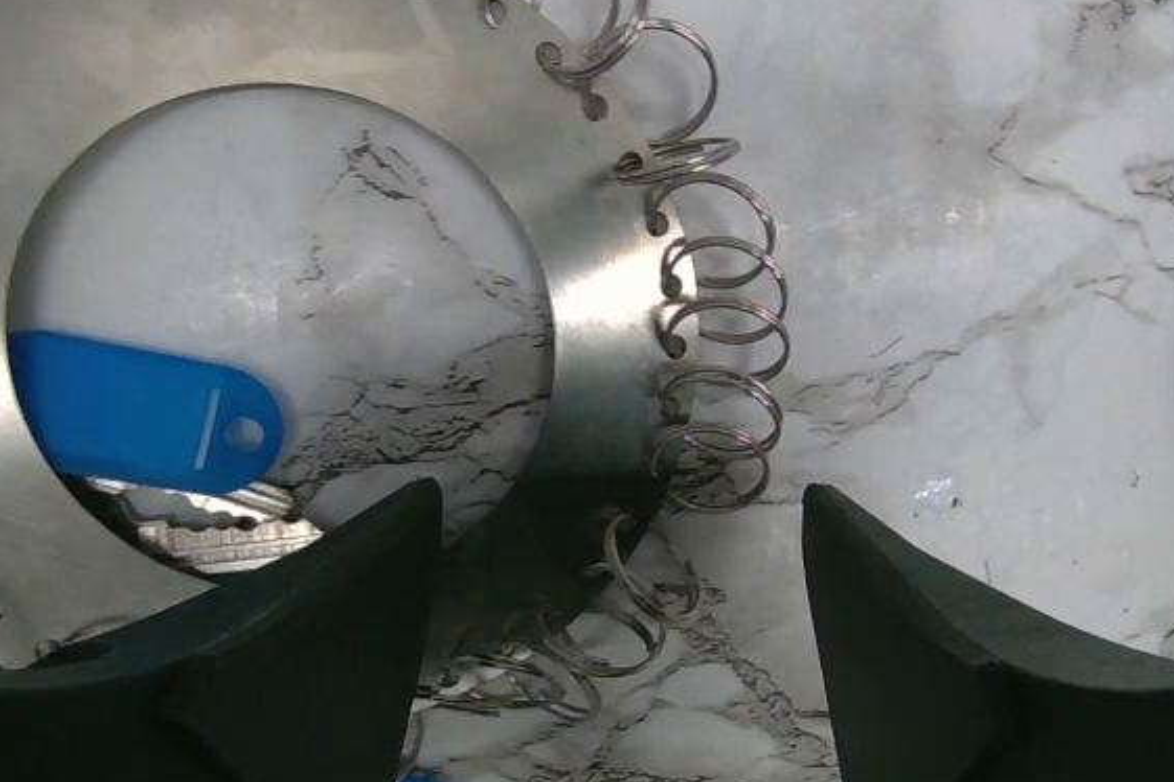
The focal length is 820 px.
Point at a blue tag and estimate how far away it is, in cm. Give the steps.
Pixel: (114, 410)
Edges: (128, 482), (152, 352)
Size in pixels = sqrt((152 - 128)^2 + (482 - 352)^2) = 132 px
Real size ≈ 2.2 cm
Depth = focal length * real size / size in pixels = 820 * 2.2 / 132 = 13.7 cm
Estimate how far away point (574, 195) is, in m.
0.15
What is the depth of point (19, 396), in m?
0.13
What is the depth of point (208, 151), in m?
0.13
